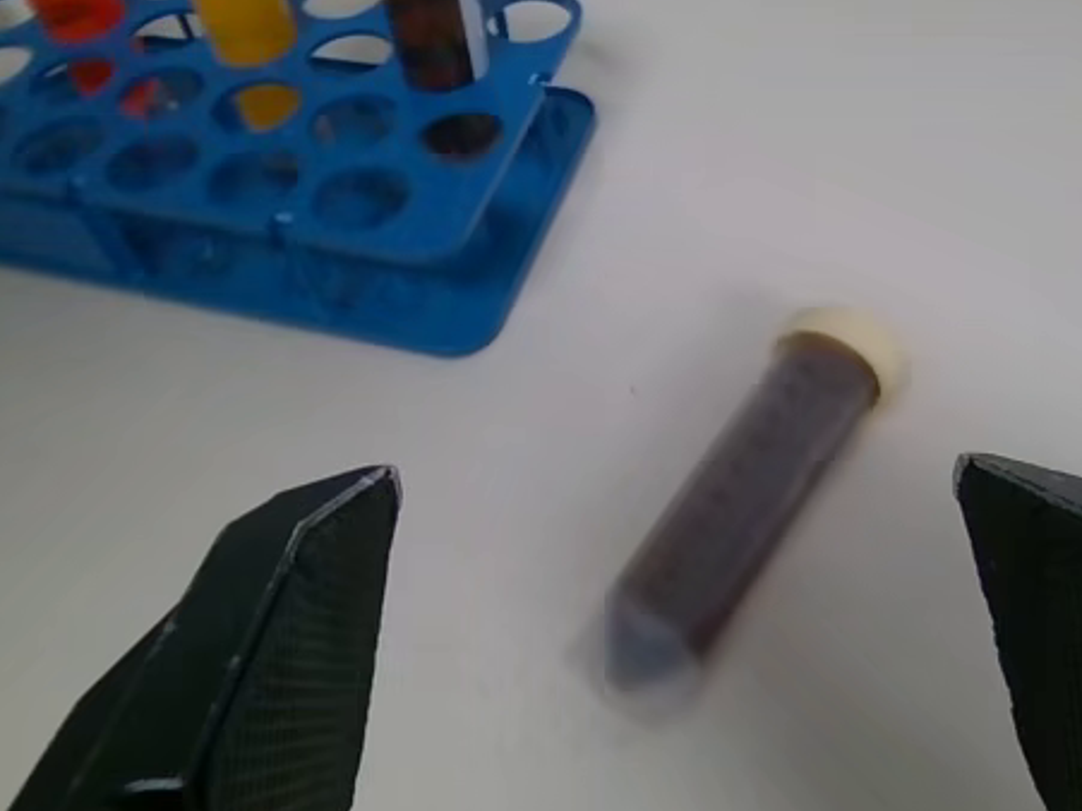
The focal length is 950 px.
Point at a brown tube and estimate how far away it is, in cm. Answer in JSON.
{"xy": [747, 507], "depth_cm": 23.0}
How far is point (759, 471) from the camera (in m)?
0.233
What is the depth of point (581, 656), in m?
0.229
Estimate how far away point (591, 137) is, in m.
0.354
